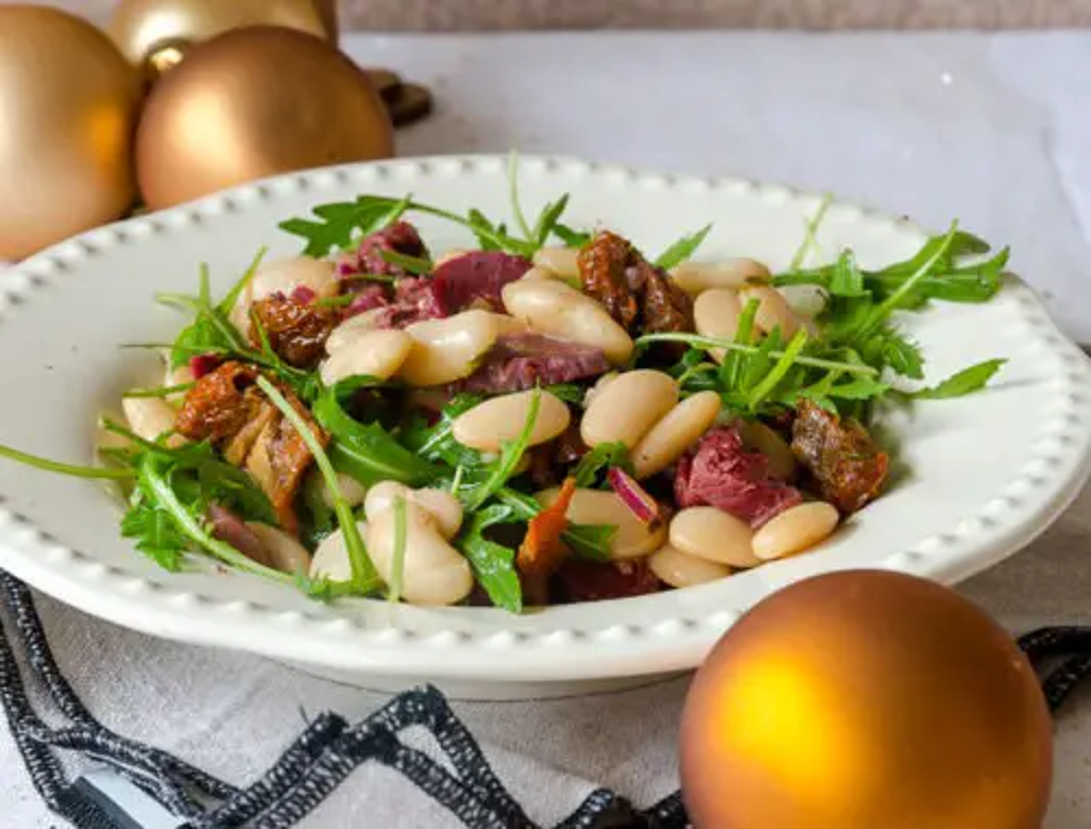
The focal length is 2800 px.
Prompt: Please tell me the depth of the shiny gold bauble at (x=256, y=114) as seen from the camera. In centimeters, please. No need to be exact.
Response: Roughly 71 centimeters.

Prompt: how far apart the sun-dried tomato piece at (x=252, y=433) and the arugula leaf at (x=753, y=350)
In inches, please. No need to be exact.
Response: Roughly 4 inches.

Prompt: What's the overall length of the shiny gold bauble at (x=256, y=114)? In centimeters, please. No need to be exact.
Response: Roughly 6 centimeters.

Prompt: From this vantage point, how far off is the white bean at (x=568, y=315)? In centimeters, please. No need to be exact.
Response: Roughly 58 centimeters.

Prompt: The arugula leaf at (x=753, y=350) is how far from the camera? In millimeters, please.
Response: Roughly 567 millimeters.

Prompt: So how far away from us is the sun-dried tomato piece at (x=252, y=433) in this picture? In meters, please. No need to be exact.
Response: Roughly 0.57 meters.

